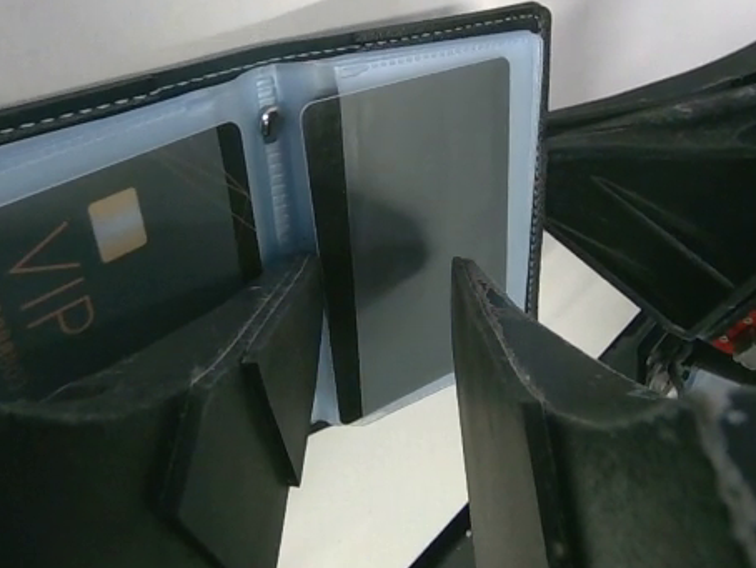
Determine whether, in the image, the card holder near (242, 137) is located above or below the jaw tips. above
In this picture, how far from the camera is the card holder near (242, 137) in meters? 0.124 m
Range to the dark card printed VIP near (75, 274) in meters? 0.107 m
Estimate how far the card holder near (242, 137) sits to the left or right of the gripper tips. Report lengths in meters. 0.026 m to the left
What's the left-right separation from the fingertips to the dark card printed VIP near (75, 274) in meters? 0.049 m to the left
